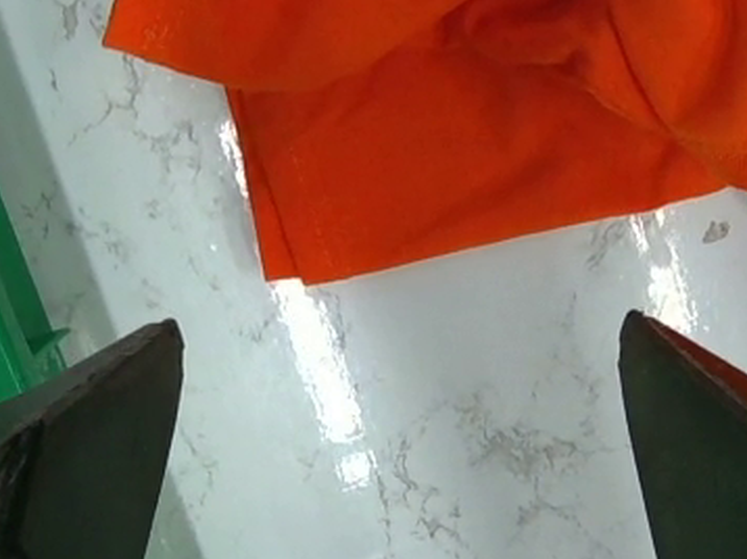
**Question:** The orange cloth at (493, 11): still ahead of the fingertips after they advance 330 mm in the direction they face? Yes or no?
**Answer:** No

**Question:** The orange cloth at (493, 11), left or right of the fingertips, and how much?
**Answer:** Right by 1.2 in

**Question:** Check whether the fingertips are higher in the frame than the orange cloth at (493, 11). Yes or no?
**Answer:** No

